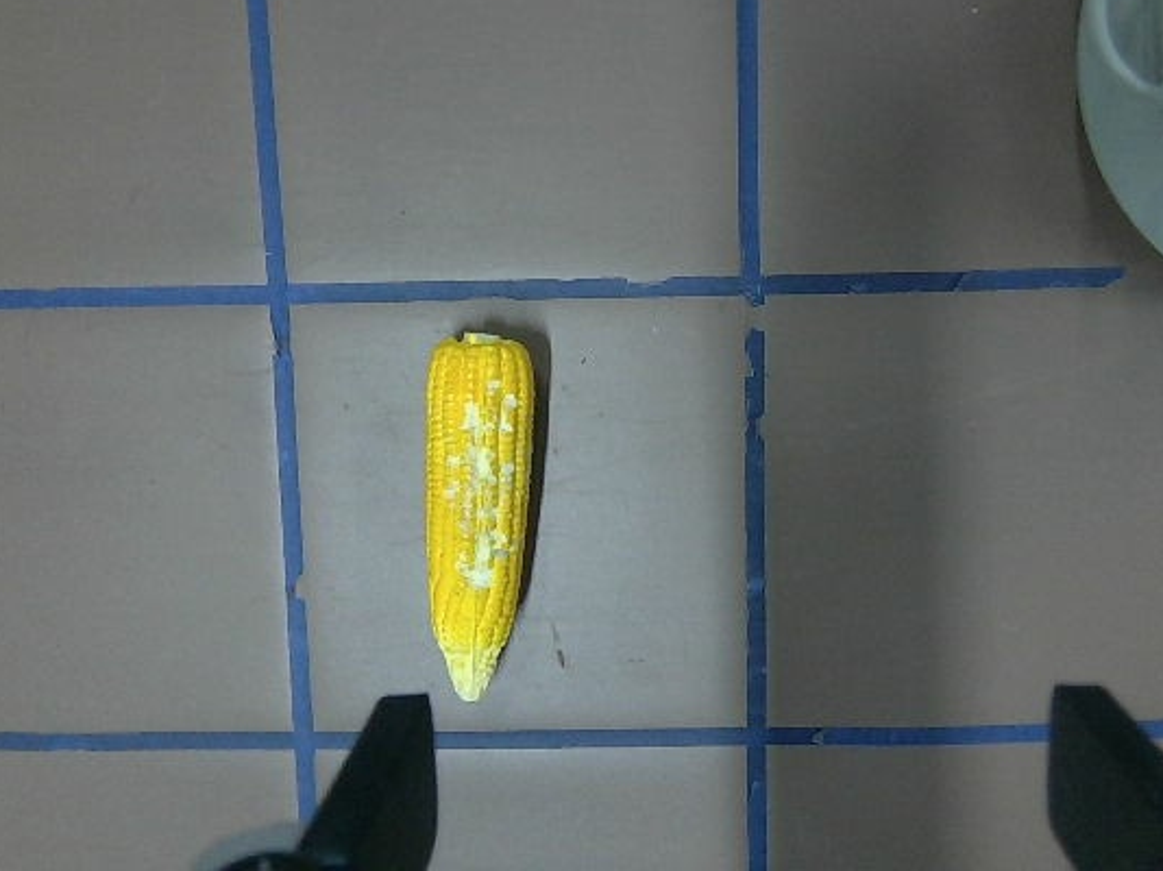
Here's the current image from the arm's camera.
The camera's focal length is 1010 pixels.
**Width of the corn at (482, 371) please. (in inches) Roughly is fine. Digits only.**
2

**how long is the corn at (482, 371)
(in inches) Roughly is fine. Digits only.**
7

